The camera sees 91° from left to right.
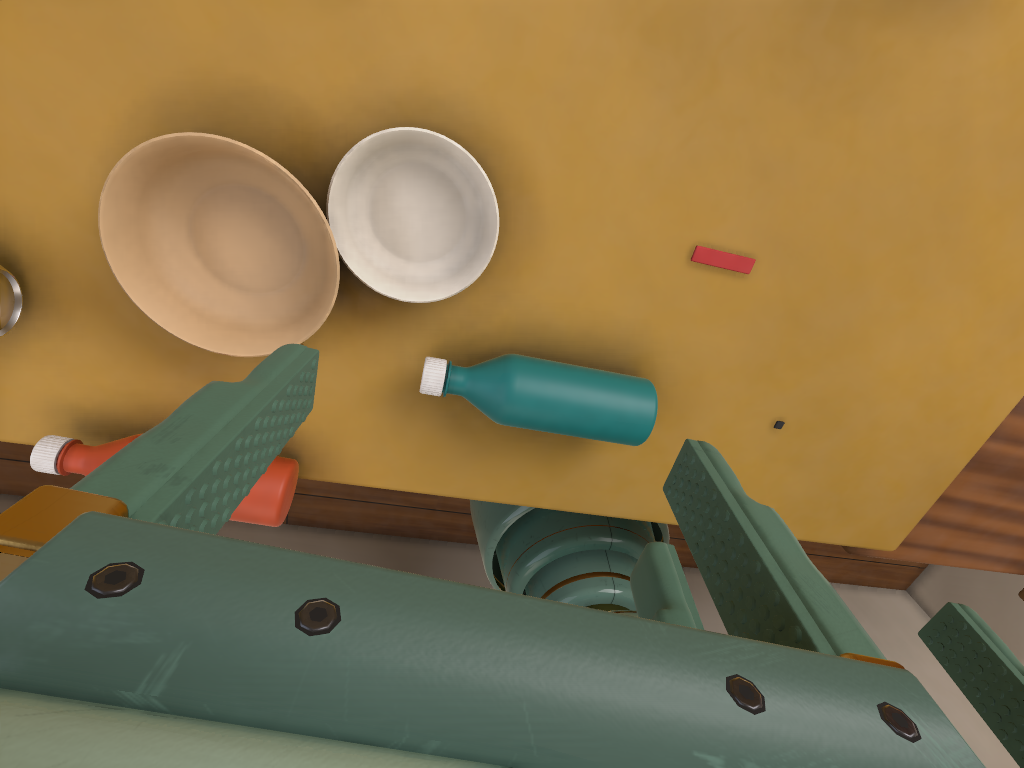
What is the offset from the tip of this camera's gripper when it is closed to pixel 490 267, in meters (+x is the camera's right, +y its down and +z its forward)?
(-0.013, -0.097, 0.216)

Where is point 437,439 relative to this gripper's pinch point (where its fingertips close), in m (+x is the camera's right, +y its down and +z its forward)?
(-0.062, 0.037, 0.288)

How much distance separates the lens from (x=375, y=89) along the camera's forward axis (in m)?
0.308

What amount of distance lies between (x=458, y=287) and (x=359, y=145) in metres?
0.103

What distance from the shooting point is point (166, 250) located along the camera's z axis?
0.331m

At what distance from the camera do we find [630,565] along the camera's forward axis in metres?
0.736

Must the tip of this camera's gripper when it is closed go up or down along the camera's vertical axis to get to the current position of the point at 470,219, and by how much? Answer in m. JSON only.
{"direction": "up", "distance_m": 0.124}

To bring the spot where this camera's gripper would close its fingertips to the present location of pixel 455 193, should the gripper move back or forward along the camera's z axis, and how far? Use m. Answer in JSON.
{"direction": "forward", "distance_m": 0.183}

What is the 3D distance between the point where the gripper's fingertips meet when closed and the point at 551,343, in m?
0.257

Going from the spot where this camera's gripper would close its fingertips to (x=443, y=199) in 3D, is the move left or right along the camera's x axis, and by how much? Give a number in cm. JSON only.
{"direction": "left", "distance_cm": 4.3}

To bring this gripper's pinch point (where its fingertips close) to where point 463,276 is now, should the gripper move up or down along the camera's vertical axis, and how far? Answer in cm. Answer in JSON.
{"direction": "up", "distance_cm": 8.6}

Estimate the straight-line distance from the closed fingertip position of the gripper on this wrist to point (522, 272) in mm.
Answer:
240

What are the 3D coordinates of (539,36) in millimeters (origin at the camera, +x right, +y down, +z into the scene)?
(17, -209, 302)

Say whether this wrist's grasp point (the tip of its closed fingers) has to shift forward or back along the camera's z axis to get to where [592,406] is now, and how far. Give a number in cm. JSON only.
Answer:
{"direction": "forward", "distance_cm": 22.1}

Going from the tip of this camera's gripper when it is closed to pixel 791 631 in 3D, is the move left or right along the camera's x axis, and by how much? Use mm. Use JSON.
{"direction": "right", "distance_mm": 55}

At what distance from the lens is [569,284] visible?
380mm

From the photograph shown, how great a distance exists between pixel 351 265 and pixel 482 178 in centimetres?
10.2

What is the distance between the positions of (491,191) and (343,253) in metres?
0.104

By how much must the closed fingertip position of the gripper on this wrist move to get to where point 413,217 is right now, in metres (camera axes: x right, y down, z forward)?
(-0.064, -0.125, 0.188)

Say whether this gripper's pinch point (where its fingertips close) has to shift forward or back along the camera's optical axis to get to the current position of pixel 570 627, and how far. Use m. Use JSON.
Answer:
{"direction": "back", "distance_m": 0.090}
